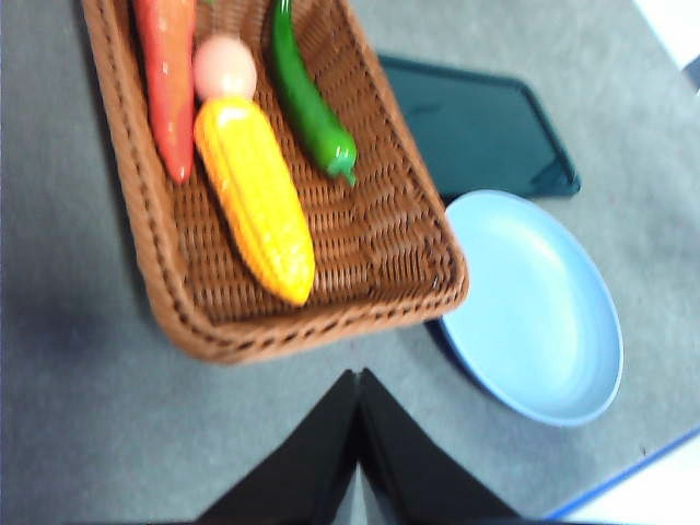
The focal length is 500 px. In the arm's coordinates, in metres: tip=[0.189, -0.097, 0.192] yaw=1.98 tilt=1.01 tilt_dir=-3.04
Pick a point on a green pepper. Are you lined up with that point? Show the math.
Green pepper: at (326, 141)
Spot straight below the gripper: (210, 494)
Offset right in the image ≈ 0.033 m
Offset up in the image ≈ 0.222 m
Image right, in the arm's axes = (cos(yaw), sin(yaw)) = (cos(1.98), sin(1.98)) = (-0.398, 0.917)
Image up, in the arm's axes = (-sin(yaw), cos(yaw)) = (-0.917, -0.398)
Move = offset right * image right + offset up * image up = 0.033 * (-0.398, 0.917) + 0.222 * (-0.917, -0.398) = (-0.217, -0.058) m
Target = tip + move = (0.189, -0.097) + (-0.217, -0.058) = (-0.028, -0.155) m
Length of the move = sqrt((-0.217)^2 + (-0.058)^2) = 0.225 m
Lined up (within 0.02 m)? 0.225 >= 0.02, so no
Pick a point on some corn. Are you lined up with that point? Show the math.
Corn: at (234, 136)
Spot straight below the gripper: (210, 494)
Offset right in the image ≈ -0.030 m, after correcting for the viewing angle (in raw pixels, the point is right of the landing spot)
Offset up in the image ≈ 0.184 m
Image right, in the arm's axes = (cos(yaw), sin(yaw)) = (cos(1.98), sin(1.98)) = (-0.398, 0.917)
Image up, in the arm's axes = (-sin(yaw), cos(yaw)) = (-0.917, -0.398)
Move = offset right * image right + offset up * image up = -0.030 * (-0.398, 0.917) + 0.184 * (-0.917, -0.398) = (-0.157, -0.101) m
Target = tip + move = (0.189, -0.097) + (-0.157, -0.101) = (0.032, -0.198) m
Length of the move = sqrt((-0.157)^2 + (-0.101)^2) = 0.187 m
Lined up (within 0.02 m)? 0.187 >= 0.02, so no
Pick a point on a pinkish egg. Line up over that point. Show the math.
Pinkish egg: at (224, 65)
Spot straight below the gripper: (210, 494)
Offset right in the image ≈ -0.044 m, after correcting for the viewing angle (in raw pixels, the point is right of the landing spot)
Offset up in the image ≈ 0.249 m
Image right, in the arm's axes = (cos(yaw), sin(yaw)) = (cos(1.98), sin(1.98)) = (-0.398, 0.917)
Image up, in the arm's axes = (-sin(yaw), cos(yaw)) = (-0.917, -0.398)
Move = offset right * image right + offset up * image up = -0.044 * (-0.398, 0.917) + 0.249 * (-0.917, -0.398) = (-0.211, -0.139) m
Target = tip + move = (0.189, -0.097) + (-0.211, -0.139) = (-0.022, -0.236) m
Length of the move = sqrt((-0.211)^2 + (-0.139)^2) = 0.253 m
Lined up before the move (within 0.02 m)? 0.253 >= 0.02, so no
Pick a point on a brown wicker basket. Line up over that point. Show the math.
Brown wicker basket: at (389, 263)
Spot straight below the gripper: (210, 494)
Offset right in the image ≈ 0.096 m
Offset up in the image ≈ 0.153 m
Image right, in the arm's axes = (cos(yaw), sin(yaw)) = (cos(1.98), sin(1.98)) = (-0.398, 0.917)
Image up, in the arm's axes = (-sin(yaw), cos(yaw)) = (-0.917, -0.398)
Move = offset right * image right + offset up * image up = 0.096 * (-0.398, 0.917) + 0.153 * (-0.917, -0.398) = (-0.179, 0.027) m
Target = tip + move = (0.189, -0.097) + (-0.179, 0.027) = (0.010, -0.070) m
Length of the move = sqrt((-0.179)^2 + 0.027^2) = 0.181 m
Lined up before the move (within 0.02 m)? 0.181 >= 0.02, so no
